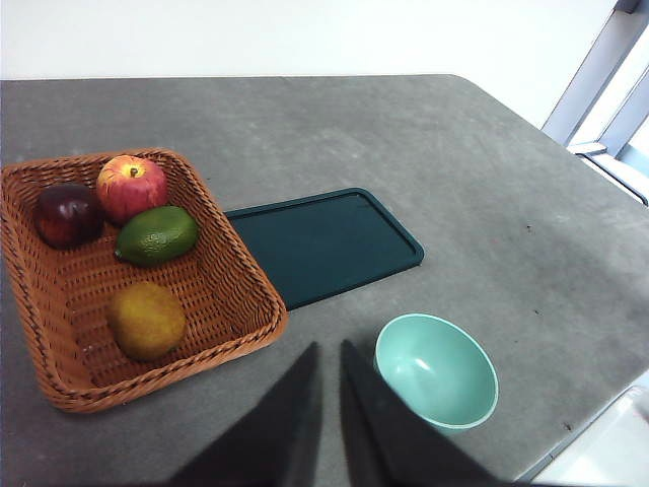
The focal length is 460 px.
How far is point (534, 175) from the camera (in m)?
0.917
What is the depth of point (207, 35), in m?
0.798
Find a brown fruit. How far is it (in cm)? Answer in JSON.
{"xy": [146, 320], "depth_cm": 38.4}
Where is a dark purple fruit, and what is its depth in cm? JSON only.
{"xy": [67, 214], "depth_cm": 43.9}
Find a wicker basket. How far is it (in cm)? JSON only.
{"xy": [239, 305], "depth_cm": 45.0}
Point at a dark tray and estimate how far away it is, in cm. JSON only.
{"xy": [321, 244], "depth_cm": 59.2}
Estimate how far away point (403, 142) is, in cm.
86.9
